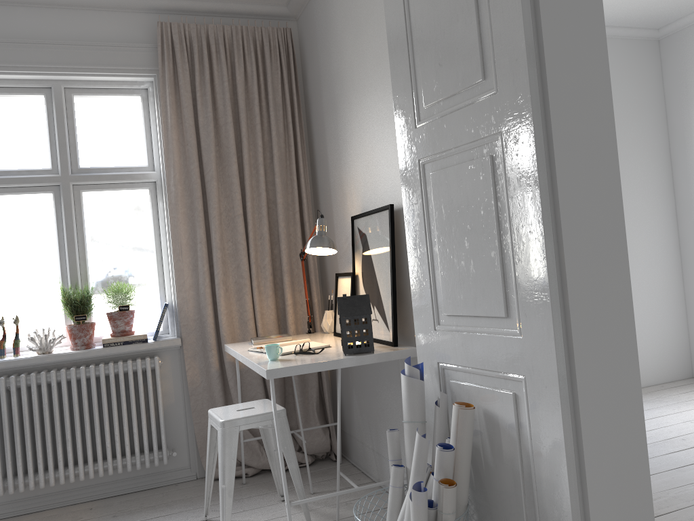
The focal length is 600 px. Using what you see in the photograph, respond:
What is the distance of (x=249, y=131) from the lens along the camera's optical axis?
3.62 meters

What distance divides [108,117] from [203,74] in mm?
615

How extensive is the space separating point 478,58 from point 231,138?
2.00 meters

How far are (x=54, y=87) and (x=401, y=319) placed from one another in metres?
2.37

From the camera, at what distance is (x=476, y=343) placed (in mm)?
1931

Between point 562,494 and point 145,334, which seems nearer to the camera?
point 562,494

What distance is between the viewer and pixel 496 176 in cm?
181

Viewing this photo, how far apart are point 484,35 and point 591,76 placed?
0.33m

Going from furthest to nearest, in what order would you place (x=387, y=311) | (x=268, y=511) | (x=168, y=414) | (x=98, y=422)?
1. (x=168, y=414)
2. (x=98, y=422)
3. (x=268, y=511)
4. (x=387, y=311)

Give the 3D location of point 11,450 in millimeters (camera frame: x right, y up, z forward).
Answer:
(-1736, -992, 3112)

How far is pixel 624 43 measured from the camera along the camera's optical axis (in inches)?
187

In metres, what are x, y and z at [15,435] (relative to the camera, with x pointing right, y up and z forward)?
(-1.70, -0.91, 3.08)

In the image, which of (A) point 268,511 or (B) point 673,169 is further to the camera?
(B) point 673,169

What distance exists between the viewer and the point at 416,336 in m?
2.22

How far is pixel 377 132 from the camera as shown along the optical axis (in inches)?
110

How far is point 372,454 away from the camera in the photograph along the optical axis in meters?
3.20

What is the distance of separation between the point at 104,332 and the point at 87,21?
5.82ft

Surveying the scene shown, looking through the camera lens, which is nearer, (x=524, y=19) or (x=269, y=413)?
(x=524, y=19)

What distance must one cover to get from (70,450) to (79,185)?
146 cm

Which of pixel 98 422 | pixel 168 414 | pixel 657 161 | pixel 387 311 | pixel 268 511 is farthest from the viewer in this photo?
pixel 657 161

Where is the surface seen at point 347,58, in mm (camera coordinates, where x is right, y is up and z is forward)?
(2, 1023, 3070)

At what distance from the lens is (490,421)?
1900 mm

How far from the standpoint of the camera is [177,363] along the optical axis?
3493 mm
